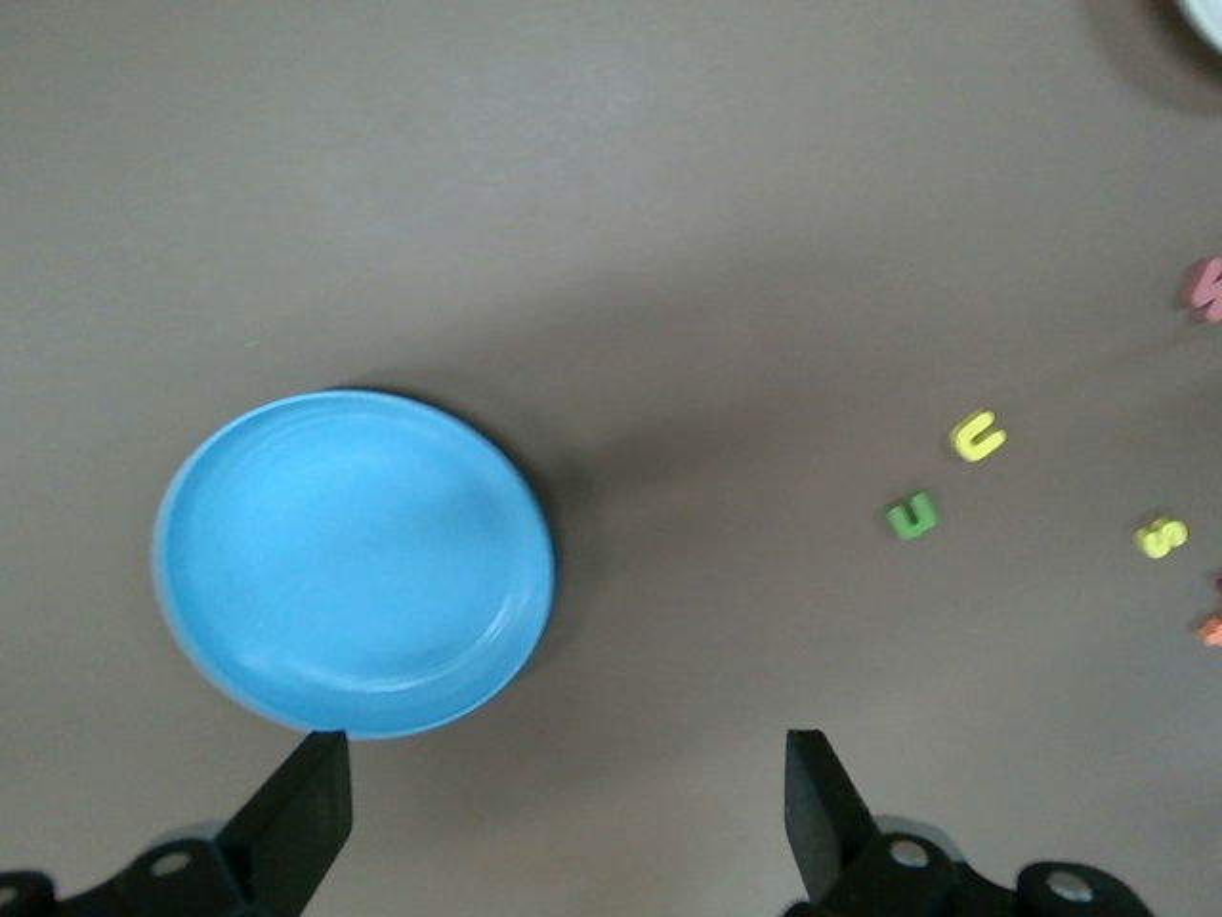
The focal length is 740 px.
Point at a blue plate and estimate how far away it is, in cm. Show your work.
Location: (354, 568)
Edges: (153, 563), (552, 563)
Size in pixels = 552 - 153 = 399 px
True size ~ 19.9 cm
Depth = focal length * true size / size in pixels = 740 * 19.9 / 399 = 36.9 cm
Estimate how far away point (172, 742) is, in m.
0.429
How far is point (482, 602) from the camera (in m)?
0.413
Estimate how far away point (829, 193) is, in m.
0.369
